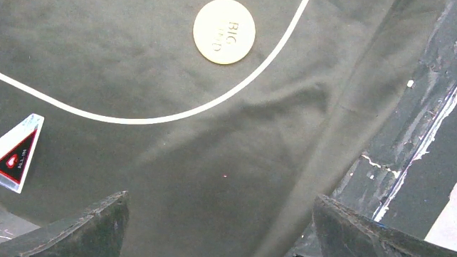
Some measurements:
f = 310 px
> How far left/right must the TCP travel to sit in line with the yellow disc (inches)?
Right: 0.1 inches
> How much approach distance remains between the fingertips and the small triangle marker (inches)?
2.4 inches
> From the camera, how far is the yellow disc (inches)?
10.0 inches
